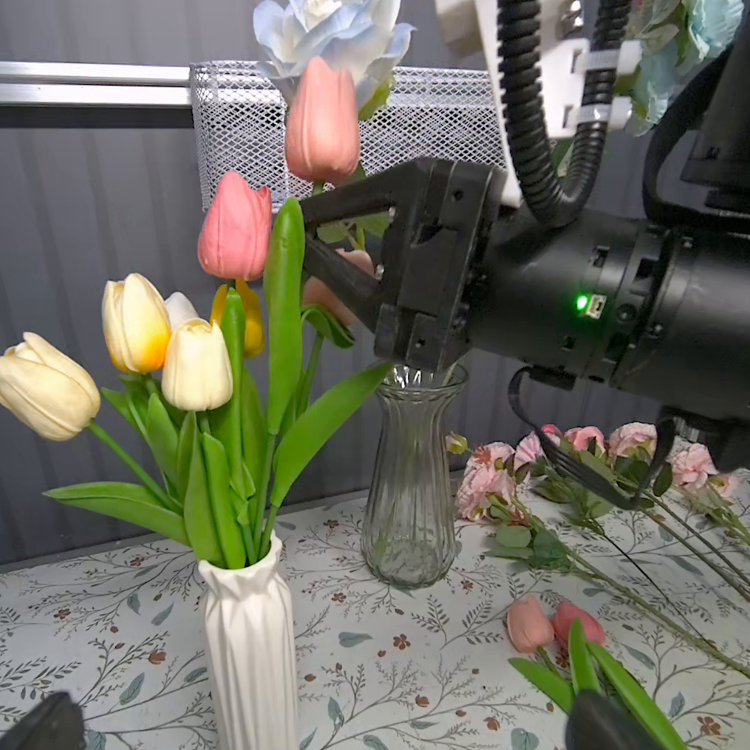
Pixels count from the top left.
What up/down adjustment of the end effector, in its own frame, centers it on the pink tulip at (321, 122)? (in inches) The gripper should go 4.1 inches up.
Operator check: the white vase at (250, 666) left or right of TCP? My answer: left.
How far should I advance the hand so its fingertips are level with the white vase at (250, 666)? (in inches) Around 5.9 inches to go.
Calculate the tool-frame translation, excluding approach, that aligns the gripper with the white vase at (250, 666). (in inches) Move the gripper 1.7 inches left and 6.7 inches down.
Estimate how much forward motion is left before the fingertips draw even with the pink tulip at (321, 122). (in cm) 18.8 centimeters.
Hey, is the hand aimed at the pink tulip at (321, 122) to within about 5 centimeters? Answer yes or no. no
